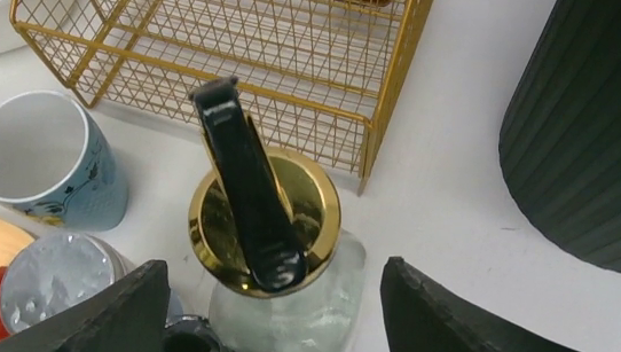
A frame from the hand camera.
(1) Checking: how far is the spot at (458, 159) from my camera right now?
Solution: About 40.4 cm.
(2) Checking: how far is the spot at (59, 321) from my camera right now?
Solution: About 9.1 cm.
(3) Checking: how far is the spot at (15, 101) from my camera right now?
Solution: About 32.1 cm.
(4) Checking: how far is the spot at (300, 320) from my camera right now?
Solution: About 14.8 cm.
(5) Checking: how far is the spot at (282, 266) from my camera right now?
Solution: About 8.4 cm.
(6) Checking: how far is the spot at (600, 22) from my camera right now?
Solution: About 23.5 cm.
